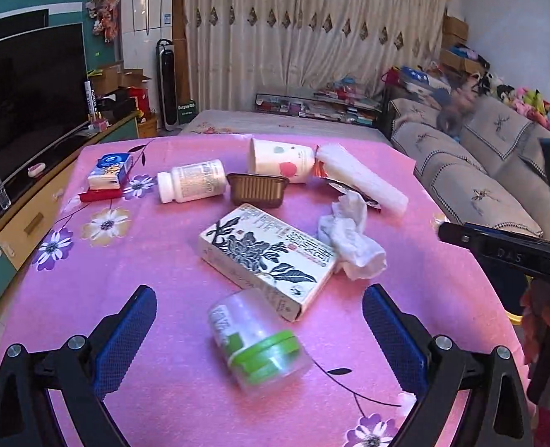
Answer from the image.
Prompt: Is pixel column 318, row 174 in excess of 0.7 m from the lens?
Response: no

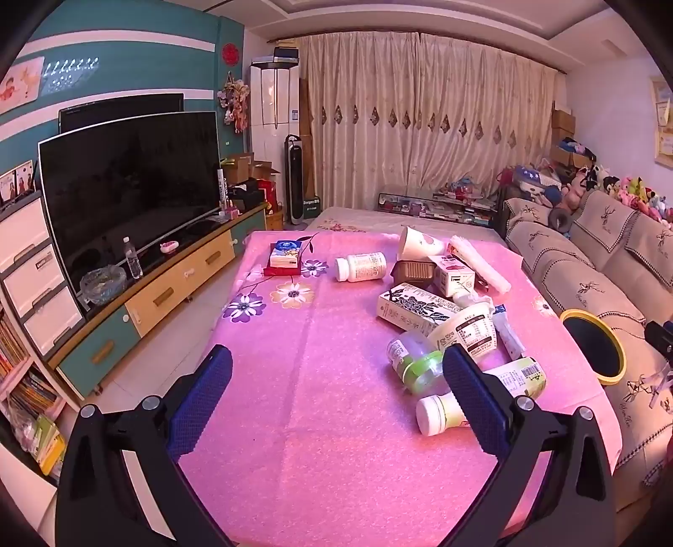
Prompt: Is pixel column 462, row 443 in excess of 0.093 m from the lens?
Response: yes

